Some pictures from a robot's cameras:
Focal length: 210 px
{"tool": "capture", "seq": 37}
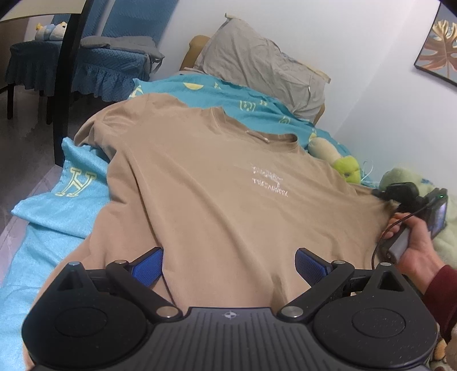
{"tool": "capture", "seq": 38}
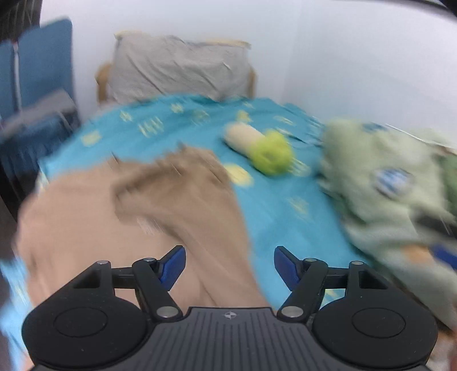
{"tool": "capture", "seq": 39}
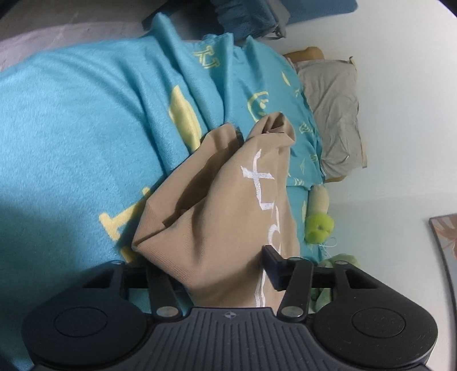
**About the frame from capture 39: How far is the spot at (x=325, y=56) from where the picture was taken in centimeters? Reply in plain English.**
From where the picture was taken, the spot at (x=325, y=56) is about 95.7 cm away.

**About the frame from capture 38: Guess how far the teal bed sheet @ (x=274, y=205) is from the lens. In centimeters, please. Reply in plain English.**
From where the picture was taken, the teal bed sheet @ (x=274, y=205) is about 41.0 cm away.

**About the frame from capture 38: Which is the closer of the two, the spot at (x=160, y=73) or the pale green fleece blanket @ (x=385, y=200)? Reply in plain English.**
Of the spot at (x=160, y=73) and the pale green fleece blanket @ (x=385, y=200), the shallower in depth is the pale green fleece blanket @ (x=385, y=200).

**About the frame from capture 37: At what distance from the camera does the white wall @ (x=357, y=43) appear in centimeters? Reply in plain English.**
Relative to the camera, the white wall @ (x=357, y=43) sits at a depth of 89.4 cm.

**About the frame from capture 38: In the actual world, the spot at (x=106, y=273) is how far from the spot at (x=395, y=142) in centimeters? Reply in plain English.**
The estimated distance from the spot at (x=395, y=142) to the spot at (x=106, y=273) is 45.7 cm.

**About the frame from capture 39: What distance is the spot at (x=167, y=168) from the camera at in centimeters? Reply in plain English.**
The distance from the camera to the spot at (x=167, y=168) is 15.7 cm.

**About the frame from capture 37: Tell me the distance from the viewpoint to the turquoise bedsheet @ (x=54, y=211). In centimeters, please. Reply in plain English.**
From the look of it, the turquoise bedsheet @ (x=54, y=211) is 14.7 cm from the camera.

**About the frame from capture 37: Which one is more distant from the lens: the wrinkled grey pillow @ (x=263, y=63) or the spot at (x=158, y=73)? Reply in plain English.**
Of the wrinkled grey pillow @ (x=263, y=63) and the spot at (x=158, y=73), the more distant from the viewpoint is the spot at (x=158, y=73).

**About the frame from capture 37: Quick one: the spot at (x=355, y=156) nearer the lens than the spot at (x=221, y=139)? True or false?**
false

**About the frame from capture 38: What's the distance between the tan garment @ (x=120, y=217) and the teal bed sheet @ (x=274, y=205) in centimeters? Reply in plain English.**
The straight-line distance between the tan garment @ (x=120, y=217) and the teal bed sheet @ (x=274, y=205) is 28.2 cm.

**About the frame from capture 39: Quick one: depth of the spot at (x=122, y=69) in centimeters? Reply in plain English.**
The camera is separated from the spot at (x=122, y=69) by 13.0 cm.

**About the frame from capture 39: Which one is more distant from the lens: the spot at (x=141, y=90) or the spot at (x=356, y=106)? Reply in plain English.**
Of the spot at (x=141, y=90) and the spot at (x=356, y=106), the camera is farther from the spot at (x=356, y=106).

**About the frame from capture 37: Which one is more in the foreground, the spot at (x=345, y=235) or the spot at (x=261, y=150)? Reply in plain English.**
Between the spot at (x=345, y=235) and the spot at (x=261, y=150), the one that comes first in depth is the spot at (x=345, y=235).

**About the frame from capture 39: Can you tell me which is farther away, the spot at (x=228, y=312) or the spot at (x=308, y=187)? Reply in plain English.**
Out of the spot at (x=228, y=312) and the spot at (x=308, y=187), the one further from the camera is the spot at (x=308, y=187).

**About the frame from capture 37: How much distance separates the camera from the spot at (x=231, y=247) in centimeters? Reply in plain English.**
The spot at (x=231, y=247) has a depth from the camera of 19.1 cm.

